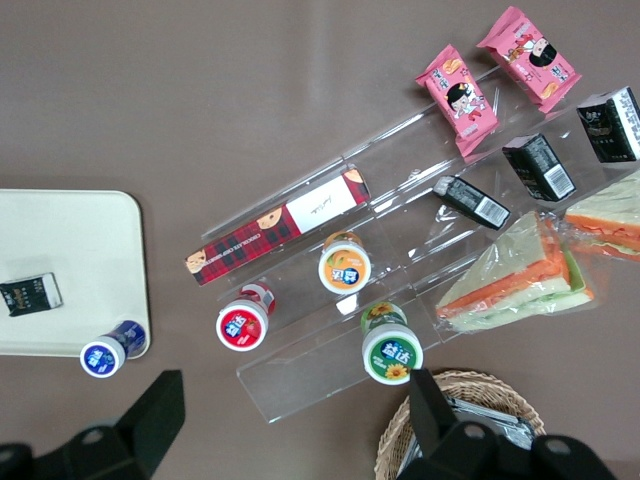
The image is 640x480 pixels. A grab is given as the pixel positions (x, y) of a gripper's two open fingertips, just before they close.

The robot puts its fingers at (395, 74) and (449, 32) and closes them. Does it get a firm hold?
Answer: No

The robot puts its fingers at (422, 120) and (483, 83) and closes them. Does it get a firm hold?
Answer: Yes

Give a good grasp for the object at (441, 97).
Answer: [[428, 122], [480, 83]]

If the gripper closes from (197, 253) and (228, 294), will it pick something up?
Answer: No

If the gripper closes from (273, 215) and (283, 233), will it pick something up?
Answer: No

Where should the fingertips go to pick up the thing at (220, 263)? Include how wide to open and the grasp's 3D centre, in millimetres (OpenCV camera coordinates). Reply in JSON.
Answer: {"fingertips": [[265, 202], [291, 247]], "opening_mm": 65, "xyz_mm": [-58, -20, 487]}

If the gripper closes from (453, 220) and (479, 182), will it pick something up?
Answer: Yes

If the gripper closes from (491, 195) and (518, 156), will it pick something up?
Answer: No

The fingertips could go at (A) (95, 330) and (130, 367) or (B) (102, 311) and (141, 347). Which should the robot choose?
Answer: A

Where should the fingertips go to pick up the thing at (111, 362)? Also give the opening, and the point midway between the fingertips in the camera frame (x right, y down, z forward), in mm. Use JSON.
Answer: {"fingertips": [[93, 331], [128, 369]], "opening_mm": 75, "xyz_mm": [-308, 159, 553]}

